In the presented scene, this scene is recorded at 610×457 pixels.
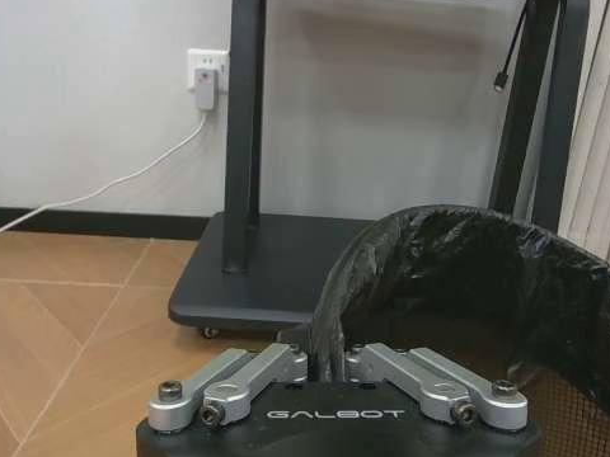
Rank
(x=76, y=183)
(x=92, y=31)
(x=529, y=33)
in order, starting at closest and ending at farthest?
(x=529, y=33), (x=92, y=31), (x=76, y=183)

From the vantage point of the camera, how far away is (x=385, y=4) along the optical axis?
39.72 inches

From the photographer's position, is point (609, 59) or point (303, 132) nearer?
point (609, 59)

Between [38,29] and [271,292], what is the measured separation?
2.420ft

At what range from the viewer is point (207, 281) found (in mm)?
838

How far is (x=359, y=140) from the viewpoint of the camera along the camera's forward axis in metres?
1.118

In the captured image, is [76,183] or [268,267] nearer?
[268,267]

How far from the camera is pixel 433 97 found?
1085 mm

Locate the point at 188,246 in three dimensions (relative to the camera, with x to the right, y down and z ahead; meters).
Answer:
(-0.269, 0.043, 1.152)

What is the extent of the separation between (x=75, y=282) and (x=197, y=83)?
0.469 metres

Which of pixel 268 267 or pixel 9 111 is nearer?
pixel 268 267

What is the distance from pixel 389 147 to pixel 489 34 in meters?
0.307

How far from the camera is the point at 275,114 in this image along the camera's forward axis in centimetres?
109.1

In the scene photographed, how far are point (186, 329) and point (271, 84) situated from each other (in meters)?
0.542

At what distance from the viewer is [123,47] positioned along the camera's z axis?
1027 millimetres

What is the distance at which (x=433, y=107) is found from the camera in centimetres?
109.3

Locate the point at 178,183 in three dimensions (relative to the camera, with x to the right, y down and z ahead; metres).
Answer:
(-0.290, -0.103, 1.142)

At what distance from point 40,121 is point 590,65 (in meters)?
1.126

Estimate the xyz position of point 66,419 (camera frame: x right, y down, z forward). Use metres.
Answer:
(-0.311, 0.250, 0.645)

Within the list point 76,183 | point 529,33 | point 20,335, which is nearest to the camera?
point 20,335

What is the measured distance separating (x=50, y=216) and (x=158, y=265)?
12.64 inches

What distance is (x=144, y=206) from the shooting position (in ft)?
3.807

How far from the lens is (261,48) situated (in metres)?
0.923
